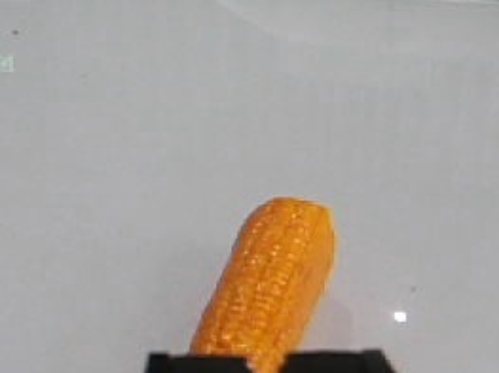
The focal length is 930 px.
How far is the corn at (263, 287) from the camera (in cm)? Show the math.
Actual size ≈ 4.2 cm
Edges: (225, 270), (313, 311)
Size in pixels = sqrt((313 - 225)^2 + (311 - 270)^2) = 97 px
Distance from the camera = focal length * actual size / size in pixels = 930 * 4.2 / 97 = 40.3 cm
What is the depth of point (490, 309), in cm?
44.0
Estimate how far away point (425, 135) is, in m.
0.614
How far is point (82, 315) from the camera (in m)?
0.428
